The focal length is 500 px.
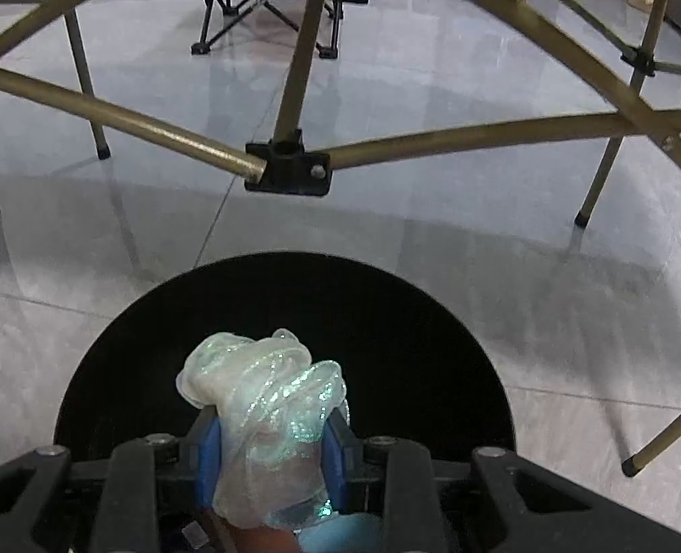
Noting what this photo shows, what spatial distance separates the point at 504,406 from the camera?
0.231 metres

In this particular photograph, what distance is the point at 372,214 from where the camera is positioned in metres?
0.744

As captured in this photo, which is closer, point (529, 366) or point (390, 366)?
point (390, 366)

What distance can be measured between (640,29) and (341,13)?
1.751 metres

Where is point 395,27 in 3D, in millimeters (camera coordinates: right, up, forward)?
(178, 719, 1322)

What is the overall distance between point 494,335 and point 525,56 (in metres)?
1.035

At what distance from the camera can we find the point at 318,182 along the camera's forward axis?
0.283 m

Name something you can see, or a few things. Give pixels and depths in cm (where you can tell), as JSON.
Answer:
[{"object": "black round trash bin", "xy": [438, 353], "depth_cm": 28.1}, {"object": "crumpled clear plastic wrapper", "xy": [269, 420]}]

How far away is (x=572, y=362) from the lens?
1.957 ft

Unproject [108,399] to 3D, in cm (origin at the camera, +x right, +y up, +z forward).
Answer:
(-12.6, -6.7, 24.8)

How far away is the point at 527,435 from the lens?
524 mm

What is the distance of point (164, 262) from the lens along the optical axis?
64.8 centimetres

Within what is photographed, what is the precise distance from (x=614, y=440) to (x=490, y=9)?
0.530 m

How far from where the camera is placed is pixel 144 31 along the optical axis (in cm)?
123.9

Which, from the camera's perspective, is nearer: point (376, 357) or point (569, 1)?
point (376, 357)

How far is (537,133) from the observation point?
0.248 metres
